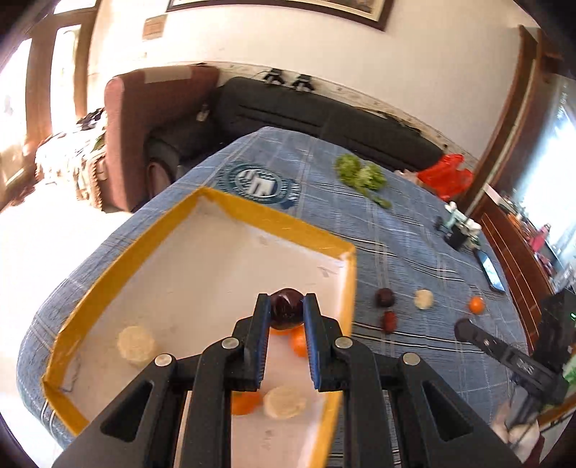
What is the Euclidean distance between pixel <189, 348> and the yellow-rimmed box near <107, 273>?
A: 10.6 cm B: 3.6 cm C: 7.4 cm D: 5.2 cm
A
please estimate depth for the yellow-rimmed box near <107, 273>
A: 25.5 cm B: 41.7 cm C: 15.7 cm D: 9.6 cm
C
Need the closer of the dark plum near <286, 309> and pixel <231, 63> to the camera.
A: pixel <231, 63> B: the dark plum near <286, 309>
B
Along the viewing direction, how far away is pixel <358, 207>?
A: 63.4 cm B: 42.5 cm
B
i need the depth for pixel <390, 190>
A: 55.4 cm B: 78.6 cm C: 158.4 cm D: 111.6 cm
A
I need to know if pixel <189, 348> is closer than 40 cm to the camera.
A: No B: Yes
B
